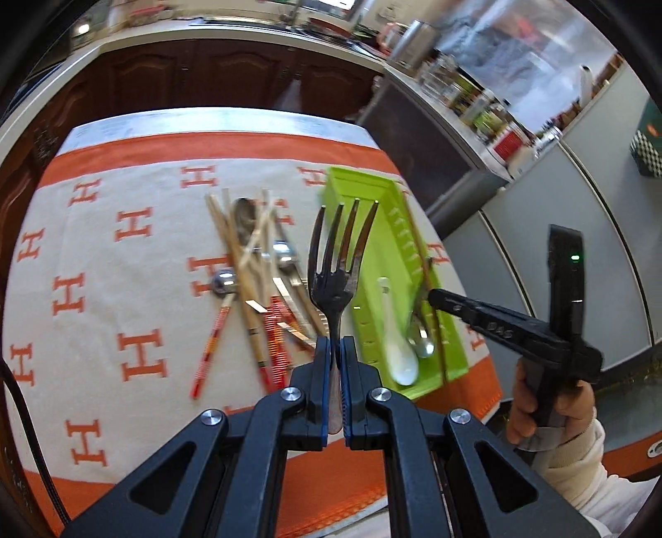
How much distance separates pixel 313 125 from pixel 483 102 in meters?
0.71

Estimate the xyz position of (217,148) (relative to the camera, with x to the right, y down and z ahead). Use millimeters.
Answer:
(-170, -201, 322)

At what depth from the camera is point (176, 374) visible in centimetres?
18.5

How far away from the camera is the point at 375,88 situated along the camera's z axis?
0.83m

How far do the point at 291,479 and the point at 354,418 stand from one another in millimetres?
180

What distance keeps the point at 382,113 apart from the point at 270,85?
452mm

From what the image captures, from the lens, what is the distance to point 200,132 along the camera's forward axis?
12.79 inches

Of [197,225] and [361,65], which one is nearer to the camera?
[197,225]

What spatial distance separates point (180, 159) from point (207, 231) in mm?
141

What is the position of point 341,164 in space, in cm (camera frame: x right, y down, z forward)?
(2.1, -20.3, 41.2)

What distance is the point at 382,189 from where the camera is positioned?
1.246ft

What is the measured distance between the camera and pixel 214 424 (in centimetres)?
6.2

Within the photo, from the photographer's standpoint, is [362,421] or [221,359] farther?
[221,359]

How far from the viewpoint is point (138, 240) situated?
21.9cm

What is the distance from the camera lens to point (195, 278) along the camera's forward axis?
0.23 meters

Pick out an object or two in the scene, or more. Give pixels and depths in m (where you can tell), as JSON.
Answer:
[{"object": "steel fork", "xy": [341, 257]}, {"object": "counter", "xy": [231, 32]}, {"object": "white ceramic spoon", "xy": [397, 348], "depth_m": 0.272}, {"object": "metal spoon", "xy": [423, 342], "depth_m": 0.290}, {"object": "lime green tray", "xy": [385, 248], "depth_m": 0.354}]

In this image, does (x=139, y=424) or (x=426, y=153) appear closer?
(x=139, y=424)

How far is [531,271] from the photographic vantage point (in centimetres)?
51.2
